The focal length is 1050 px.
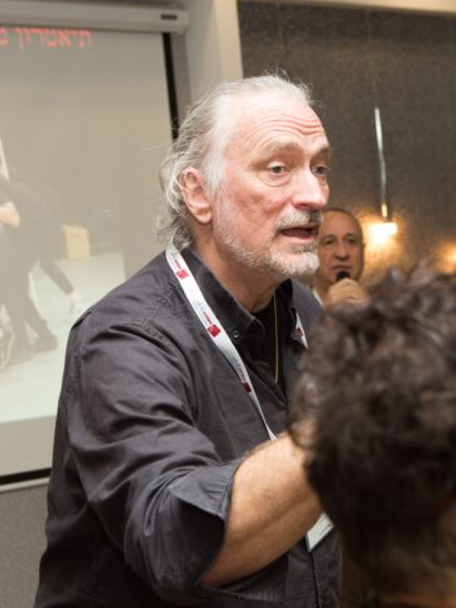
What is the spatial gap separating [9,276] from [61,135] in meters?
0.65

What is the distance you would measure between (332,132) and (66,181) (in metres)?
1.56

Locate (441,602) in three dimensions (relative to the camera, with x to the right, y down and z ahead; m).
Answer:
(0.14, 0.20, 0.71)

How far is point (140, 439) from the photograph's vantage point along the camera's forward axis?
1.29 metres

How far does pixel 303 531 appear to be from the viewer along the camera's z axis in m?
1.21

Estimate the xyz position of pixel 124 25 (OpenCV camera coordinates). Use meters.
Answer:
(-0.46, -1.23, 4.68)

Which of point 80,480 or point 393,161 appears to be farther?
point 393,161

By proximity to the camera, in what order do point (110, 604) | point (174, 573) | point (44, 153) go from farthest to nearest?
point (44, 153), point (110, 604), point (174, 573)

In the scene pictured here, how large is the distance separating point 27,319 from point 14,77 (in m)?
1.02

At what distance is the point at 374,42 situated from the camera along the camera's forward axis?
559 centimetres

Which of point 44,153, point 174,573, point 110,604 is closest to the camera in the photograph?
point 174,573

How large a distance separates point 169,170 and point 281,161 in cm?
26

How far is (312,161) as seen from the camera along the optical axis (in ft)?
6.14

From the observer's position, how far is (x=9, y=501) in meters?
4.25

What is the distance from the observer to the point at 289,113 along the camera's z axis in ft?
6.07

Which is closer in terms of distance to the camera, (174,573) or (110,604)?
(174,573)

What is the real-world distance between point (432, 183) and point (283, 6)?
50.2 inches

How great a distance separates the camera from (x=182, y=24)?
479cm

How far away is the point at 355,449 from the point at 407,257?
4.97 meters

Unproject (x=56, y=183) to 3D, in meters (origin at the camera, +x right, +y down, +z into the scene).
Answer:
(-0.73, -0.51, 4.49)

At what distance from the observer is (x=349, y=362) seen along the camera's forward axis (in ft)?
2.37

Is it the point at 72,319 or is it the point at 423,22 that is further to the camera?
the point at 423,22

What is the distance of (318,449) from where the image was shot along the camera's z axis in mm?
740
